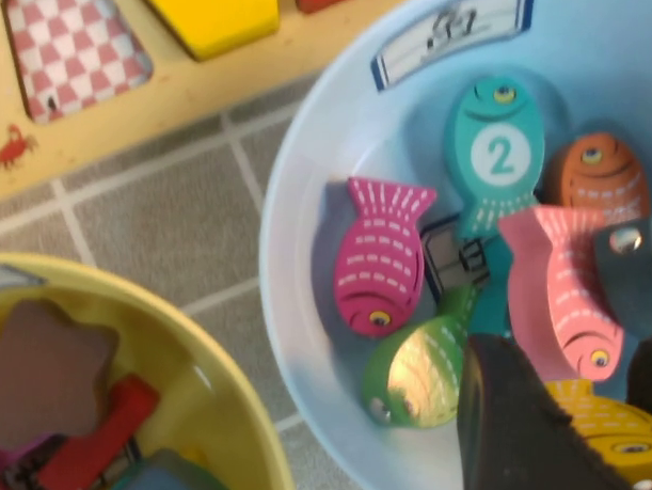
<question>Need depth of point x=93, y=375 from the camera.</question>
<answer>15.7cm</answer>
